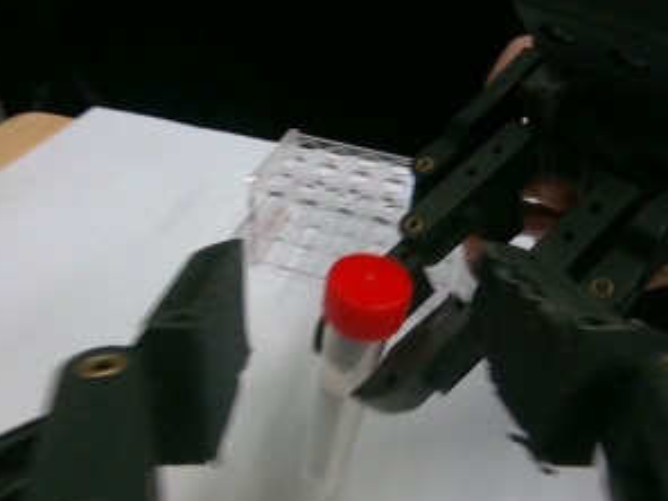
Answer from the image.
Question: What's the minimum gripper opening that fits around the red cap?
Answer: 2.1 centimetres

Question: Estimate how far from the lens the red cap is.
Answer: 11.7 centimetres

